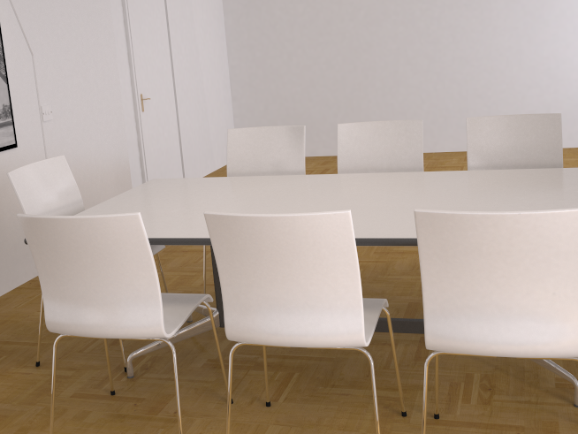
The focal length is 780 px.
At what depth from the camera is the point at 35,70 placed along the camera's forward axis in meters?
5.17

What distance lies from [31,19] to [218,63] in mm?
3798

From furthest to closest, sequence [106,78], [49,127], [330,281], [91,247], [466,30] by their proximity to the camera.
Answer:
1. [466,30]
2. [106,78]
3. [49,127]
4. [91,247]
5. [330,281]

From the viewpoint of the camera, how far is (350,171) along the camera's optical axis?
4358mm

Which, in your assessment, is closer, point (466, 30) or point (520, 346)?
point (520, 346)

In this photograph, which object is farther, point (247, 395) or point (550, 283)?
point (247, 395)

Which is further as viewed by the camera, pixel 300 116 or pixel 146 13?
pixel 300 116

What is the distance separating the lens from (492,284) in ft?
7.62

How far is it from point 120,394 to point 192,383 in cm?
31

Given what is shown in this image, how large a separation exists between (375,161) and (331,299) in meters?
1.95

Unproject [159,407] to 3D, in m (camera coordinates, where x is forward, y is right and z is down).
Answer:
(3.25, -0.53, 0.78)

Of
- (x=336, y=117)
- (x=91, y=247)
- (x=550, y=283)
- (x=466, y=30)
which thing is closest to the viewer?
(x=550, y=283)

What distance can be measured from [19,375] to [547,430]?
231 centimetres

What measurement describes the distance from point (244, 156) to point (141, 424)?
1.87 m

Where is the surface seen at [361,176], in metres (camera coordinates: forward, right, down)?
(3.90, 0.36, -0.20)

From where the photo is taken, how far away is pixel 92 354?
12.6 feet

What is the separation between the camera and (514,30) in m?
8.10

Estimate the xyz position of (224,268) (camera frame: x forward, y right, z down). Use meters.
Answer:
(2.57, -0.21, 0.17)

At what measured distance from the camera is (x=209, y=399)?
3.28 metres

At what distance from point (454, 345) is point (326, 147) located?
6675 millimetres

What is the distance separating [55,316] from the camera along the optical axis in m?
2.82

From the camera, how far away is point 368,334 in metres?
2.63

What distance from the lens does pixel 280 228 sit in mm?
2395
